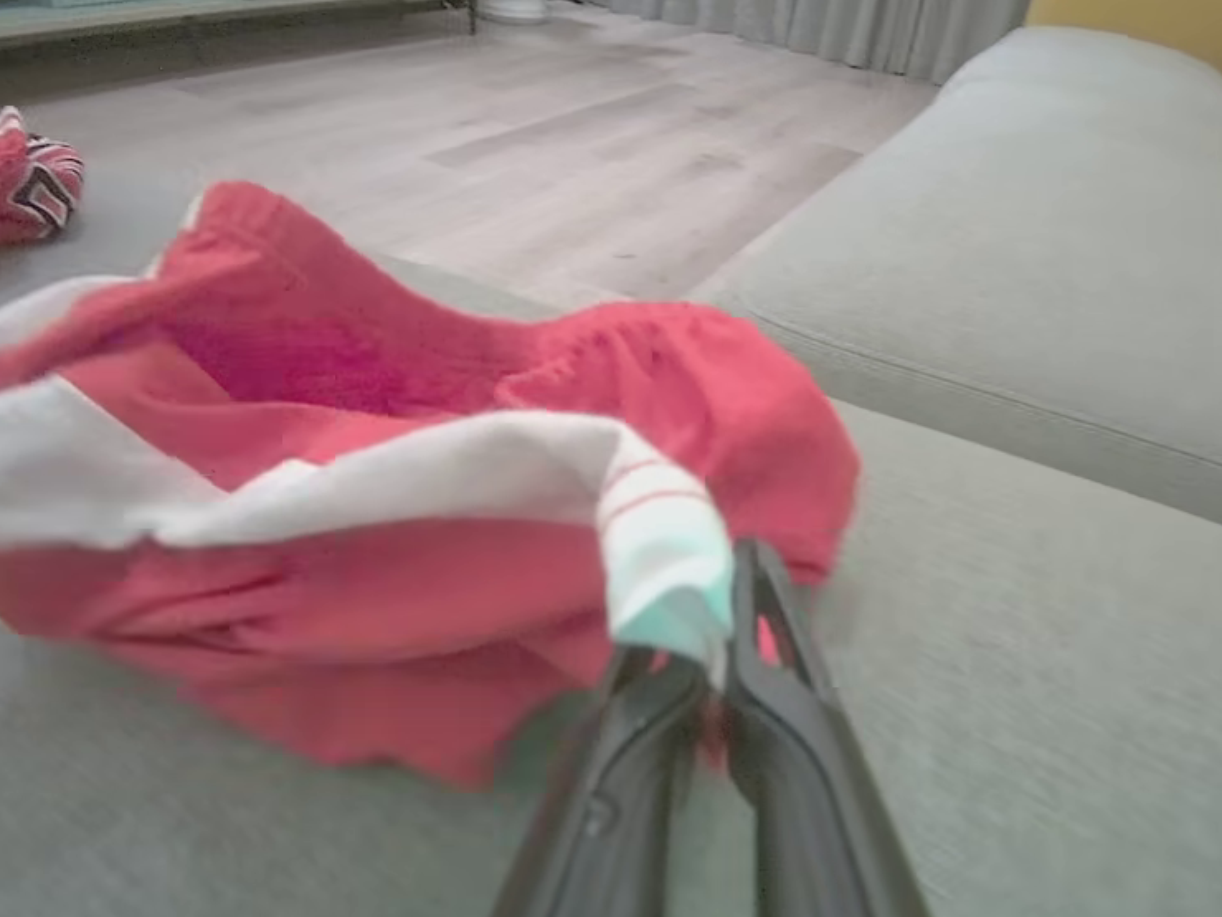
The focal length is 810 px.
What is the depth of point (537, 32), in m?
3.015
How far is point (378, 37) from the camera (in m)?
2.600
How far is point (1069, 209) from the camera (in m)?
0.664
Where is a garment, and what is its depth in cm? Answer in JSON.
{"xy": [276, 475], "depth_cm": 14.0}
